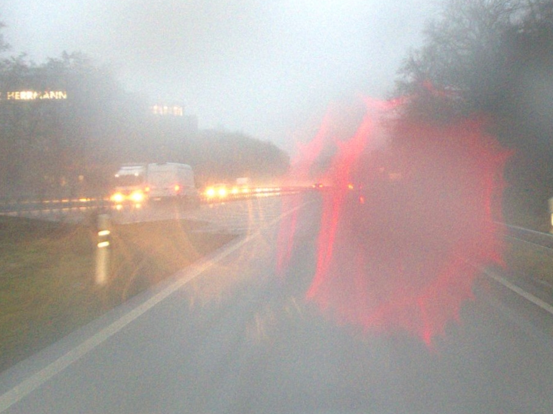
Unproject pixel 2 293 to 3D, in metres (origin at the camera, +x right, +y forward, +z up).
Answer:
(-3.71, 13.78, -1.11)

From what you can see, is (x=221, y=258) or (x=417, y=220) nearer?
(x=221, y=258)

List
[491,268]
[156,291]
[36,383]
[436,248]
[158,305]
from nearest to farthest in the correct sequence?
[36,383], [158,305], [156,291], [491,268], [436,248]

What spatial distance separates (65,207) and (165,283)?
5.77ft

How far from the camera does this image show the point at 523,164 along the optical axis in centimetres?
1484

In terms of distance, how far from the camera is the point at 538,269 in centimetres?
1617

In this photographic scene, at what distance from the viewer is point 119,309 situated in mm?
12353

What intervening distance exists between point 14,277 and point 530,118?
859 centimetres

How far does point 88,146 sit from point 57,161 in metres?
0.48

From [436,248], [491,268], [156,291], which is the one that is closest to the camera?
[156,291]

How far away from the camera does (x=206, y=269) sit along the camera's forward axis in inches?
685

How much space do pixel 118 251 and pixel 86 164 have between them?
1.29m

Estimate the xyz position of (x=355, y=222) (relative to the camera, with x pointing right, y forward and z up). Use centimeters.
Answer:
(218, 2689, -40)

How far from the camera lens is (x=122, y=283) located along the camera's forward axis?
47.9 feet

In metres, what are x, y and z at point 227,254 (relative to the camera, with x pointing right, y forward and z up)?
(-1.03, 20.99, -0.96)

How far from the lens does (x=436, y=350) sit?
30.1ft

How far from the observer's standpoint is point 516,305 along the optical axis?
14813 mm

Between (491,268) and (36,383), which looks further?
(491,268)

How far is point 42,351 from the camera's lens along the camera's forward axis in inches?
376

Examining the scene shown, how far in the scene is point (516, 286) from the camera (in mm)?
14804

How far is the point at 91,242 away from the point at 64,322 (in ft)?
11.4

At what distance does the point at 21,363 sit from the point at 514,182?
8600 millimetres
